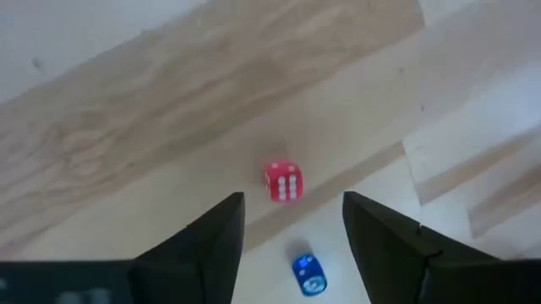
Input: Depth to the small blue die @ (308, 273), please. (Unit: cm) Number only.
Output: 13.4
Input: Could you tell me how far apart the small red die @ (283, 182) and the small blue die @ (308, 273) really are, in cm? Number only.
Output: 5.3
Input: The small red die @ (283, 182) — how wide is it in reality, in cm? Number only.
Output: 1.5
